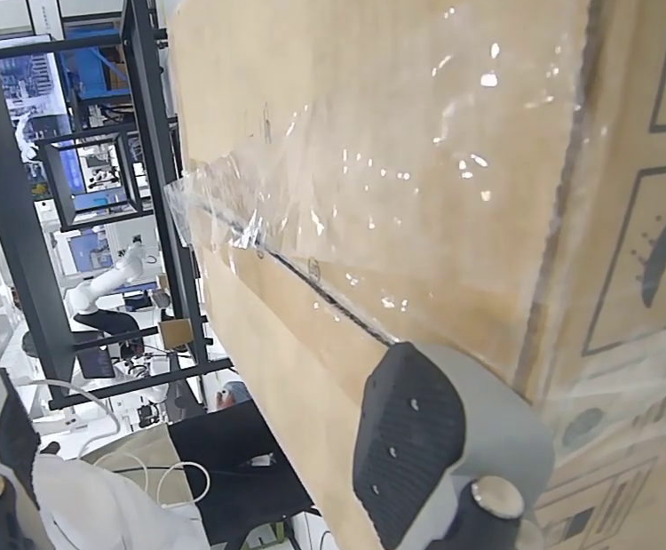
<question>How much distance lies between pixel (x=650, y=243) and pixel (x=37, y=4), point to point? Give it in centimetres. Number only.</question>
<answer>434.7</answer>
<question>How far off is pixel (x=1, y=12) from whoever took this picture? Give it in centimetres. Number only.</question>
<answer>295.8</answer>
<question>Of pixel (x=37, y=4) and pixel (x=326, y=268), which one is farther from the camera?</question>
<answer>pixel (x=37, y=4)</answer>
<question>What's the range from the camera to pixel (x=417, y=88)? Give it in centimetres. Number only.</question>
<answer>9.5</answer>
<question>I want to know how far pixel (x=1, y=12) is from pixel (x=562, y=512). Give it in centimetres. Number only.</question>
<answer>441.5</answer>
